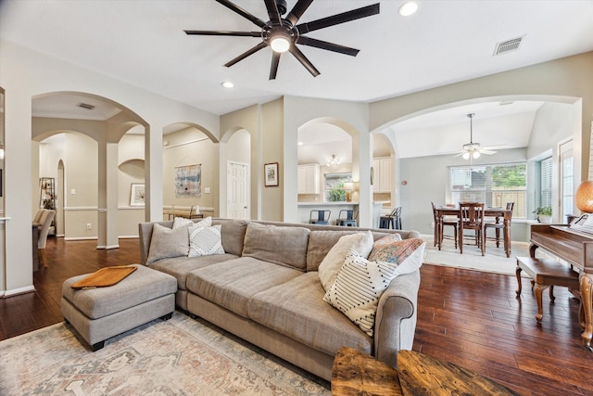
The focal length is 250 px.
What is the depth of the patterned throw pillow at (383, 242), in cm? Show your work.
Edges: (395, 233), (370, 260)
Physical size ≈ 25.2 cm
Size in the image = sqrt((395 - 370)^2 + (260 - 233)^2) = 37 px
Distance = focal length * physical size / size in the image = 250 * 25.2 / 37 = 170.3 cm
